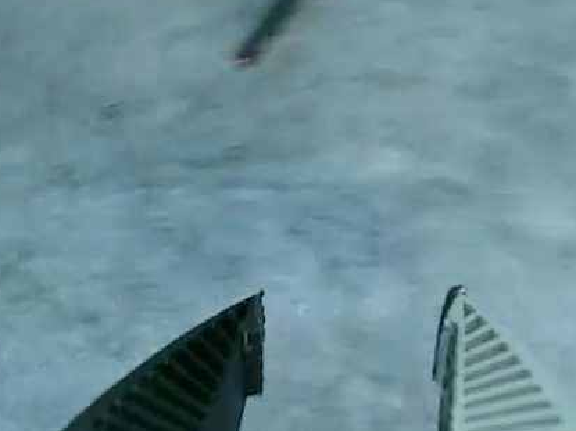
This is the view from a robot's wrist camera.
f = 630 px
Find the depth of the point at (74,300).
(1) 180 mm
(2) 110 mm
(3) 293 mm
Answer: (1) 180 mm
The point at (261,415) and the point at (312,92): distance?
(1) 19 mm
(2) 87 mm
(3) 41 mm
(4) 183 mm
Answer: (2) 87 mm
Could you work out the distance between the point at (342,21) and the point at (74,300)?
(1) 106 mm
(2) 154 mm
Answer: (1) 106 mm
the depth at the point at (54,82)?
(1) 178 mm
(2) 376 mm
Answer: (1) 178 mm
